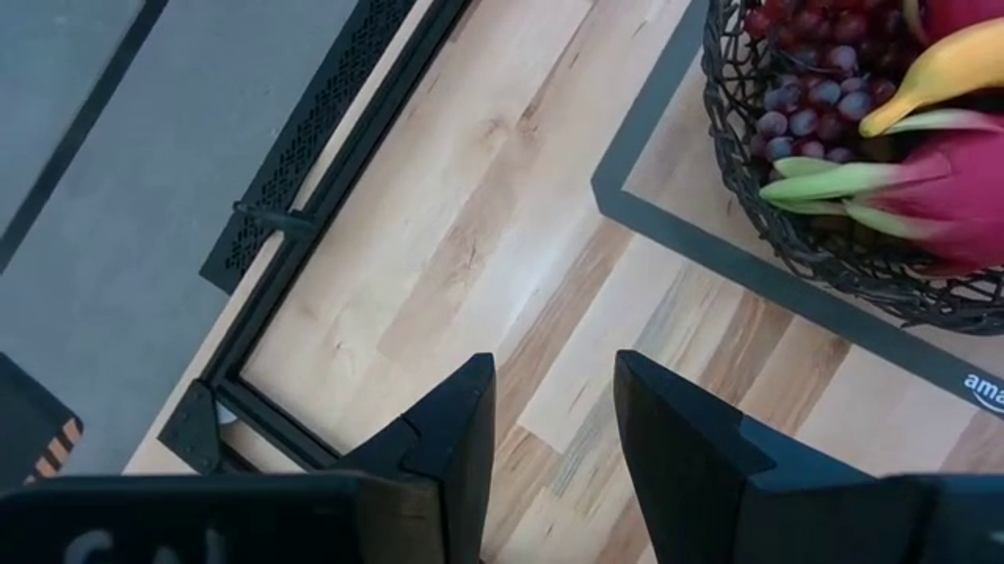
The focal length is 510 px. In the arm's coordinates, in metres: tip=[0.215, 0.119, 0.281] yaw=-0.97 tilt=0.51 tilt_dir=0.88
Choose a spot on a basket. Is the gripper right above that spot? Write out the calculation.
Basket: at (852, 271)
Going straight down, the gripper lands at: (580, 365)
Offset right in the image ≈ 0.154 m
Offset up in the image ≈ 0.051 m
Image right, in the arm's axes = (cos(yaw), sin(yaw)) = (cos(-0.97), sin(-0.97)) = (0.565, -0.825)
Image up, in the arm's axes = (-sin(yaw), cos(yaw)) = (0.825, 0.565)
Move = offset right × image right + offset up × image up = 0.154 × (0.565, -0.825) + 0.051 × (0.825, 0.565) = (0.129, -0.098) m
New position = tip + move = (0.215, 0.119) + (0.129, -0.098) = (0.344, 0.021) m
Distance to move = √(0.129² + (-0.098)²) = 0.162 m
Lined up (within 0.02 m)? 0.162 ≥ 0.02, so no
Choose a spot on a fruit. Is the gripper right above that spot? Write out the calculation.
Fruit: at (957, 69)
Going straight down, the gripper lands at: (580, 365)
Offset right in the image ≈ 0.215 m
Offset up in the image ≈ 0.164 m
Image right, in the arm's axes = (cos(yaw), sin(yaw)) = (cos(-0.97), sin(-0.97)) = (0.565, -0.825)
Image up, in the arm's axes = (-sin(yaw), cos(yaw)) = (0.825, 0.565)
Move = offset right × image right + offset up × image up = 0.215 × (0.565, -0.825) + 0.164 × (0.825, 0.565) = (0.257, -0.085) m
New position = tip + move = (0.215, 0.119) + (0.257, -0.085) = (0.472, 0.034) m
Distance to move = √(0.257² + (-0.085)²) = 0.271 m
Lined up (within 0.02 m)? 0.271 ≥ 0.02, so no
